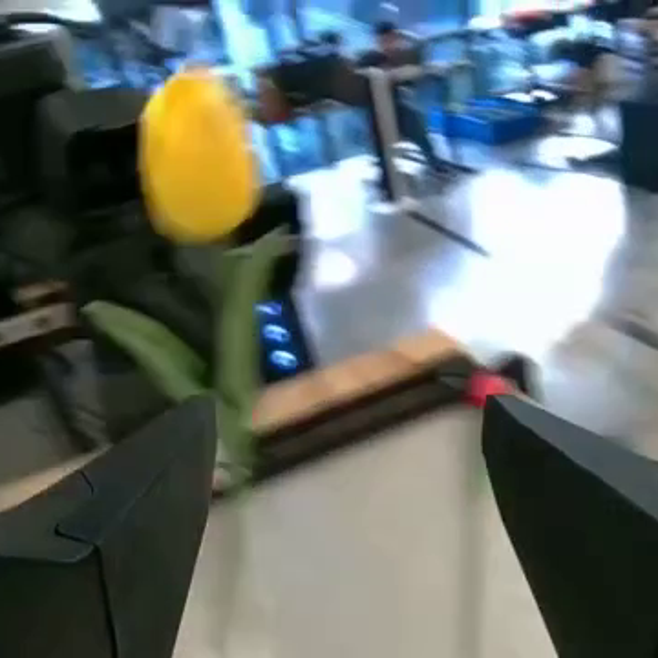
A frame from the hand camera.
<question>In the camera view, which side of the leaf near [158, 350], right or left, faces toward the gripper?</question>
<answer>right</answer>
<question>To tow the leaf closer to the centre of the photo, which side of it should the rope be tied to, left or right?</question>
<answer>right</answer>
